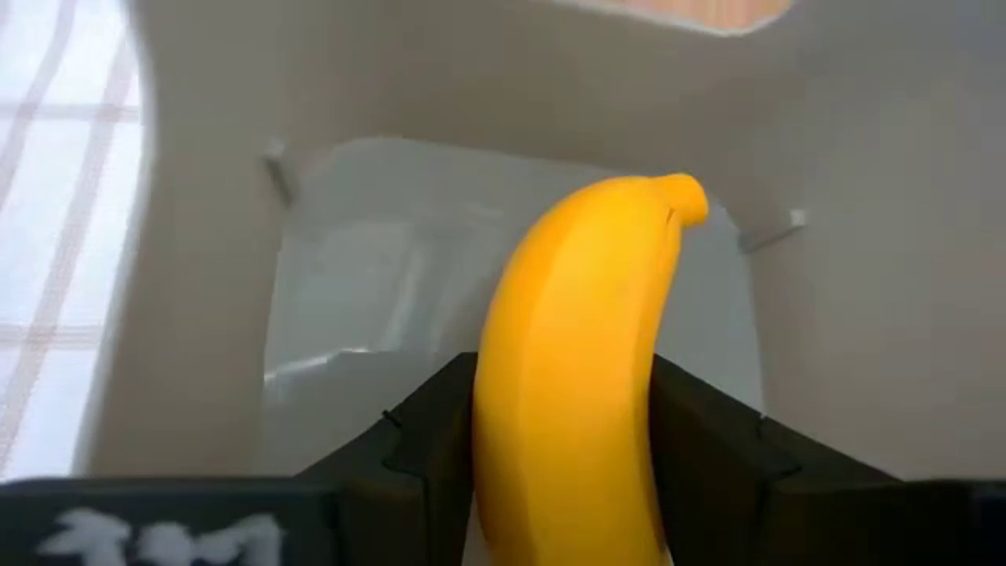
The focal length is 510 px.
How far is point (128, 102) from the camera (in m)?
0.132
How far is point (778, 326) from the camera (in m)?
0.132
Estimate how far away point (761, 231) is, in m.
0.138
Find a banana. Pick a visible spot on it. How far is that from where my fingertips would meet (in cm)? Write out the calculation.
Where the fingertips would meet: pixel (554, 372), depth ≈ 10.9 cm
Banana: pixel (560, 437), depth ≈ 7.5 cm
Forward = object depth − fingertip depth = 7.5 − 10.9 = -3.4 cm
Right of the fingertips ≈ -0.2 cm
Down from the fingertips ≈ 0.4 cm
Distance = √(forward² + right² + down²) = √((-3.4)² + (-0.2)² + 0.4²) = 3.4 cm
